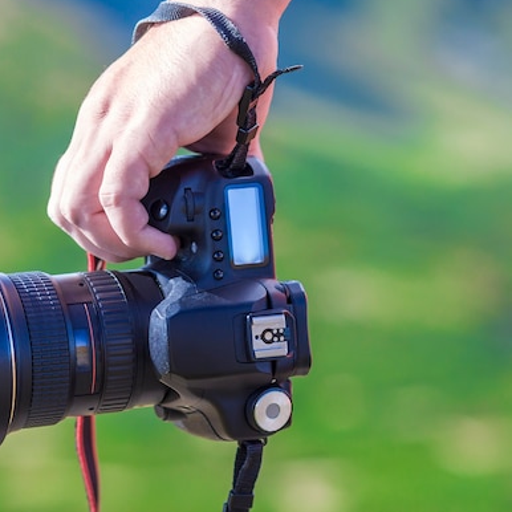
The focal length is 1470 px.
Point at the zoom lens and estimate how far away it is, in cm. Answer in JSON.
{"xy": [13, 349], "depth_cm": 75.5}
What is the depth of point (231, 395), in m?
0.765
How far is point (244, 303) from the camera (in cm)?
75.4
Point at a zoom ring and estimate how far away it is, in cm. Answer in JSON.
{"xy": [45, 348], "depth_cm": 76.8}
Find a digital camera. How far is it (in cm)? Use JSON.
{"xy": [109, 330], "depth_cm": 77.9}
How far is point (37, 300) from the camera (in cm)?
77.8
